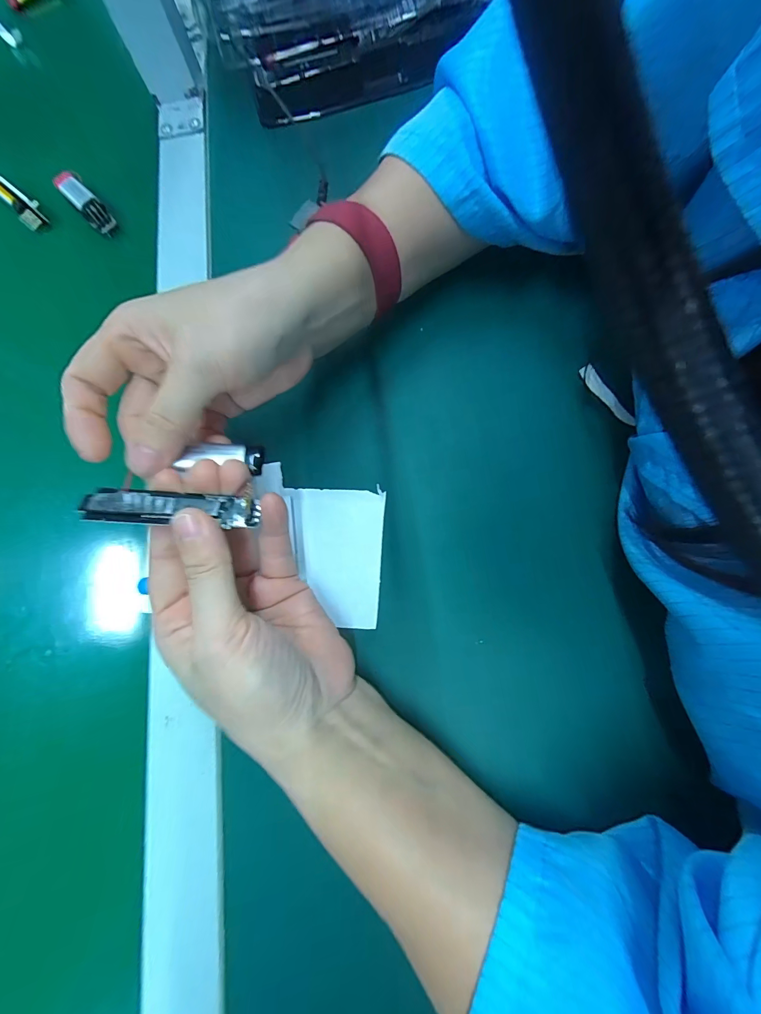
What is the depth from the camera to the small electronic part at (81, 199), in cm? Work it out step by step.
Opposite edges: (59, 173), (115, 233)
Actual size across the view ≈ 6.6 cm
Size in the image = sqrt((115 - 59)^2 + (233 - 173)^2) = 82 px
Focal length ≈ 370 px
Depth = focal length * actual size / size in the image = 370 * 6.6 / 82 = 29.8 cm
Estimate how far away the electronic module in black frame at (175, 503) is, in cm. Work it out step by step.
Opposite edges: (80, 503), (261, 516)
Actual size across the view ≈ 7.7 cm
Size in the image = sqrt((261 - 80)^2 + (516 - 503)^2) = 181 px
Depth = focal length * actual size / size in the image = 370 * 7.7 / 181 = 15.7 cm
